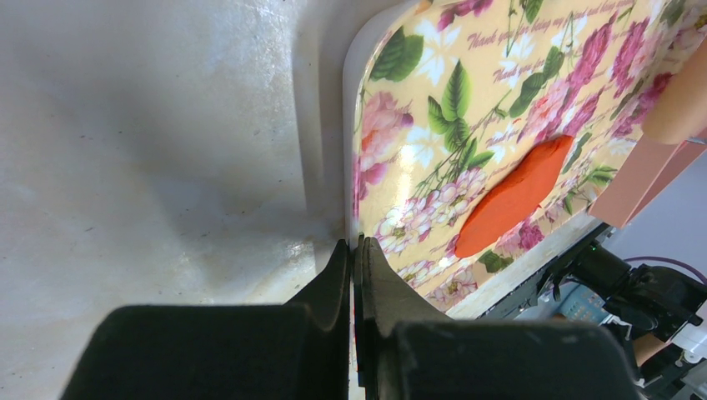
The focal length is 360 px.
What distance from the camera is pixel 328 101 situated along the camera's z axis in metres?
0.106

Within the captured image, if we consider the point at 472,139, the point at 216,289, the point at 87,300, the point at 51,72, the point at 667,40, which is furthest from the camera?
the point at 667,40

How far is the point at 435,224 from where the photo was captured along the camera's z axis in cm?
18.8

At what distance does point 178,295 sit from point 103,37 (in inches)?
3.14

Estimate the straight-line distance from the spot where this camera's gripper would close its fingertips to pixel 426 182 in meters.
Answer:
0.041

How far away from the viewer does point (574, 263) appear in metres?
0.529

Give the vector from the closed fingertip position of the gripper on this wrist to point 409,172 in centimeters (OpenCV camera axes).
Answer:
(2.0, -3.0, -0.2)

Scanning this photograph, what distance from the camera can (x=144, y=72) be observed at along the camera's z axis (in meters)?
0.074

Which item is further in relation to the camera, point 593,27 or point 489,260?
point 489,260

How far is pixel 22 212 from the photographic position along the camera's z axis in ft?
0.247

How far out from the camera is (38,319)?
0.092 metres

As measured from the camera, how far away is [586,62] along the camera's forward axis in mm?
184

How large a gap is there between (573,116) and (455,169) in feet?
0.334

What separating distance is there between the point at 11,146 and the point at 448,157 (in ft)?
0.452

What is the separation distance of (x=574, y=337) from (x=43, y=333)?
124mm

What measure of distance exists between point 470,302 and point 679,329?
30.7cm

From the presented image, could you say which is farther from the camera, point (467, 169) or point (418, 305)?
point (467, 169)

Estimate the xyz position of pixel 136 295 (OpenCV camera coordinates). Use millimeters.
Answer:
(-66, 28, 106)

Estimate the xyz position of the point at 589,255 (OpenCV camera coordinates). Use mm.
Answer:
(338, 82, 526)

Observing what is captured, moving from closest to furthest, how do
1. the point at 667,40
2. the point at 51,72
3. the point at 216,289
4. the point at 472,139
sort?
the point at 51,72 < the point at 216,289 < the point at 472,139 < the point at 667,40

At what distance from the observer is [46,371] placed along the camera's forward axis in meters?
0.103

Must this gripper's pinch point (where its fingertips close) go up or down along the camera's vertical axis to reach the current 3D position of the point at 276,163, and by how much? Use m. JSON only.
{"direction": "up", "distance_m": 0.030}

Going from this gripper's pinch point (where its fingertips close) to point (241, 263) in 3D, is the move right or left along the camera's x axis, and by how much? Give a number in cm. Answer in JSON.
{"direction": "left", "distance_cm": 4.1}

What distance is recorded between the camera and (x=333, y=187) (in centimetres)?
13.1

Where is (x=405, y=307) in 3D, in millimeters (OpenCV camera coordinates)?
(10, 24, 80)

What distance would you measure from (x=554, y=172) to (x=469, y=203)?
82 mm

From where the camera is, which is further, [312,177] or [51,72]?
[312,177]
